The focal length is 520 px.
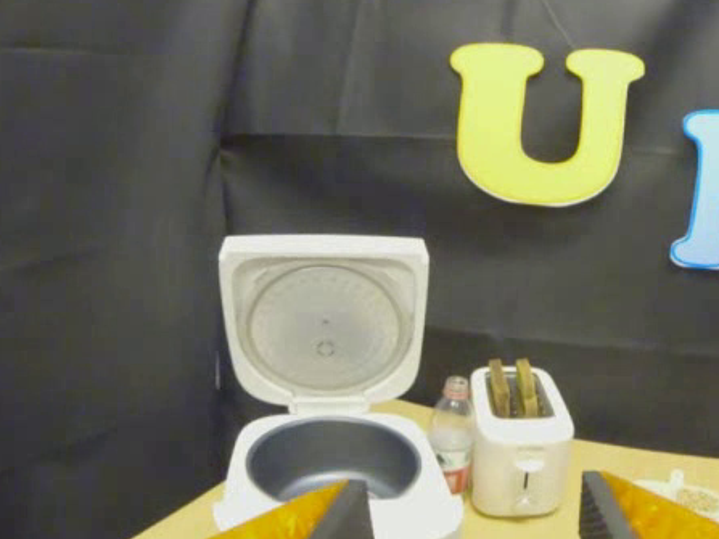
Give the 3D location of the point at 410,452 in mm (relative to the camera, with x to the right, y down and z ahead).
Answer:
(56, 267, 620)

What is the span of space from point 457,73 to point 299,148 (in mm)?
399

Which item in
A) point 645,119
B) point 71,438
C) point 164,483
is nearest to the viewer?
point 645,119

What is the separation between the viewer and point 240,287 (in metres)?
0.640

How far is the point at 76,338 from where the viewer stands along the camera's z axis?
0.885 m

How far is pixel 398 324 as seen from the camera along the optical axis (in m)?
0.686

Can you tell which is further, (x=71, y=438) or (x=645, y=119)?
(x=71, y=438)

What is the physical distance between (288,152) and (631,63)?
75.7cm

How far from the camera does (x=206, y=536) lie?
634mm

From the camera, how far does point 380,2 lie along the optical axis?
998 mm

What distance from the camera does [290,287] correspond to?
652 mm

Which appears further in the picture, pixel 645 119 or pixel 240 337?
pixel 645 119

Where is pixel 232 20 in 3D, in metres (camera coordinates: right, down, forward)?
(-0.352, -0.685, 1.117)

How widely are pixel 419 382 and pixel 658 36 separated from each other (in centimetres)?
94.9

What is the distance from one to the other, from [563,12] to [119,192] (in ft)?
3.134

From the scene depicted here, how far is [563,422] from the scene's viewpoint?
25.32 inches

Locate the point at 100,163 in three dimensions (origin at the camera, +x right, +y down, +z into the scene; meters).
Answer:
(-0.521, -0.223, 0.900)

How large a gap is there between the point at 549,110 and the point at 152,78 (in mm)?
820

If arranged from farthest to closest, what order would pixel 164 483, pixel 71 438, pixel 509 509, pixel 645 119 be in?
pixel 164 483 → pixel 71 438 → pixel 645 119 → pixel 509 509

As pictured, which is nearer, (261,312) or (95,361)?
(261,312)

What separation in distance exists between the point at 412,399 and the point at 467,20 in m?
0.939

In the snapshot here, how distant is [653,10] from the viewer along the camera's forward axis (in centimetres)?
71.7

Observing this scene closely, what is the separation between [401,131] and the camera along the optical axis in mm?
1015
